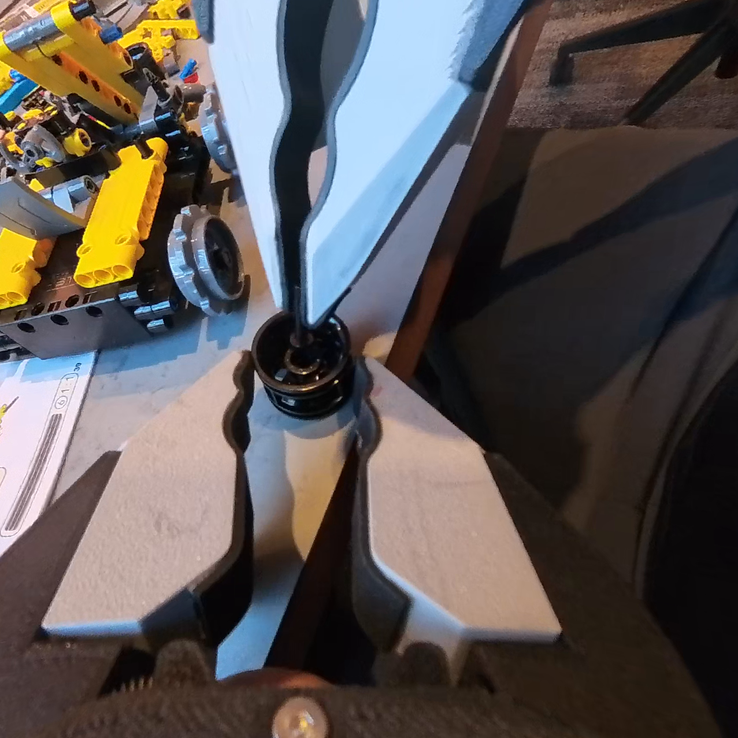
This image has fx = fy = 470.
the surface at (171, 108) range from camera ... 21 centimeters
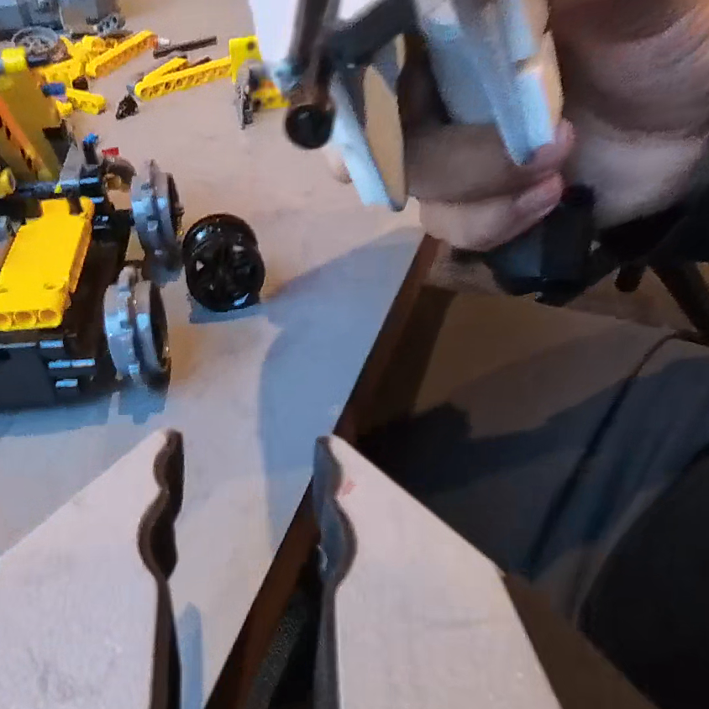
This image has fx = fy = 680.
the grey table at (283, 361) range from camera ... 25 centimeters
